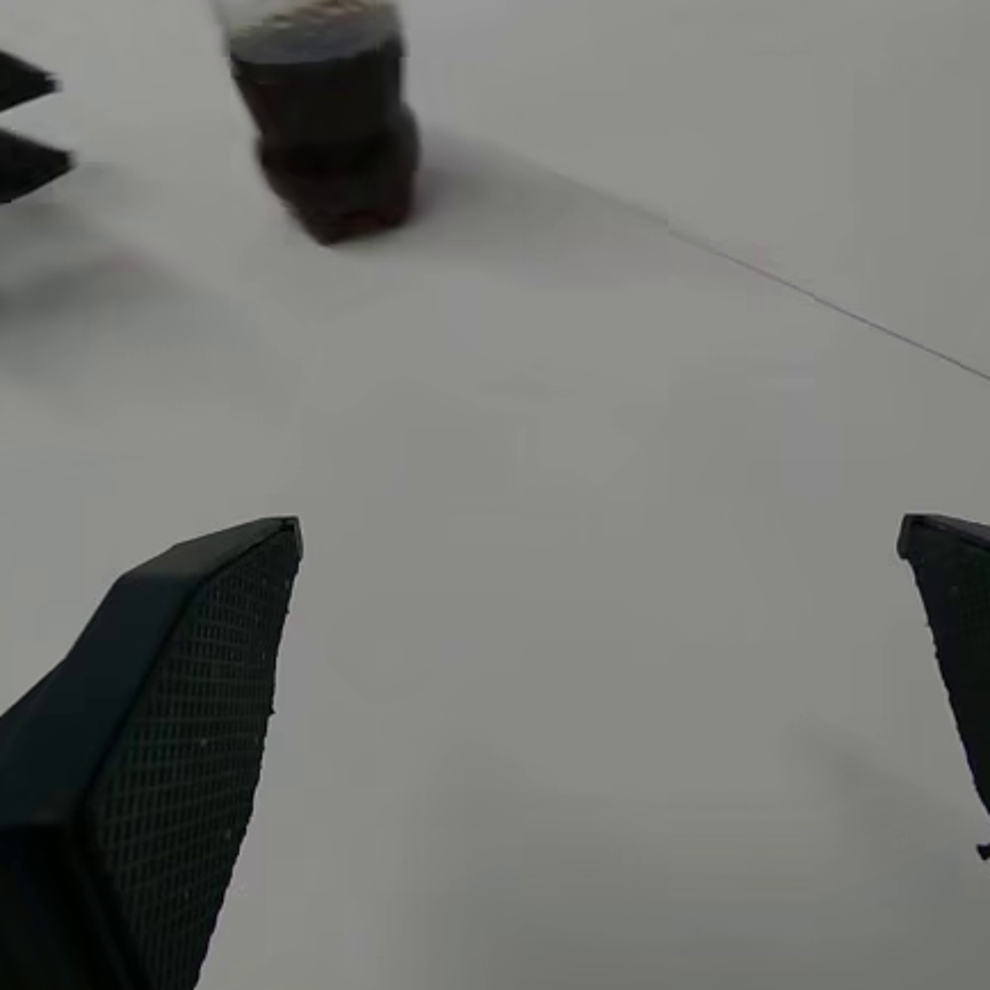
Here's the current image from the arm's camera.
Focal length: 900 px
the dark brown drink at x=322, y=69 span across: 5.3 centimeters.
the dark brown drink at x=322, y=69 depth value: 29.5 centimeters.
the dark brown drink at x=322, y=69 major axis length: 7.8 centimeters.
